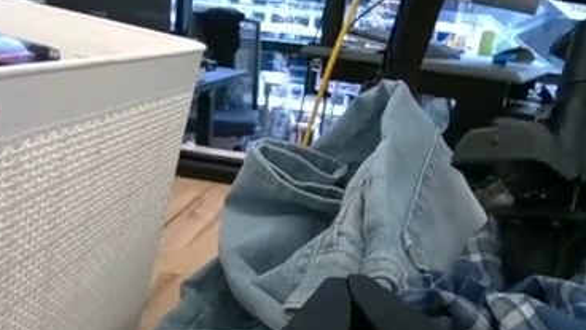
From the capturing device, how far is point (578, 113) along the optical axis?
0.983 feet

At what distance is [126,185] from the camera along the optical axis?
0.272m

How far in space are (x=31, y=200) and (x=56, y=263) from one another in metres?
0.045

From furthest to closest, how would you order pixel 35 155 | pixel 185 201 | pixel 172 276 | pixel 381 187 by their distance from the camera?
1. pixel 185 201
2. pixel 172 276
3. pixel 381 187
4. pixel 35 155

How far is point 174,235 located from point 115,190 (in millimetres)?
310

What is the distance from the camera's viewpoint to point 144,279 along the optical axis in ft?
1.132

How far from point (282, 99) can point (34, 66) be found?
3117mm

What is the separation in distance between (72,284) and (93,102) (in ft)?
0.301

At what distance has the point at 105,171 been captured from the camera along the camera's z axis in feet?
0.801

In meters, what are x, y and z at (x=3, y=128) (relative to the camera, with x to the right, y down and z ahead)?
(-0.093, -0.012, 0.164)

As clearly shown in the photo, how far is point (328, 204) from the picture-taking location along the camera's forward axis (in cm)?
30.3

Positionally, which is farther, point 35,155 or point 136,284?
point 136,284

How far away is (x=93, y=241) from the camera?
0.253m

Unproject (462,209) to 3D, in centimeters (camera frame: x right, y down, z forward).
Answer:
(9.5, 2.5, 28.9)

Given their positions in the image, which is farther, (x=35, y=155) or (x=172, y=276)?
(x=172, y=276)

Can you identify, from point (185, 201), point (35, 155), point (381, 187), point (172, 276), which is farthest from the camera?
point (185, 201)

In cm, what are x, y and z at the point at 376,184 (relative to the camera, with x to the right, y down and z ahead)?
(4.3, 1.0, 26.9)

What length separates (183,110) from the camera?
321mm

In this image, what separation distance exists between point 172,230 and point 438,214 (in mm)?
361

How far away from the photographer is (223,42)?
3.077 m

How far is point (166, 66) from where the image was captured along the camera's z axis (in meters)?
0.274

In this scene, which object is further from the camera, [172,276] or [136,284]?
[172,276]
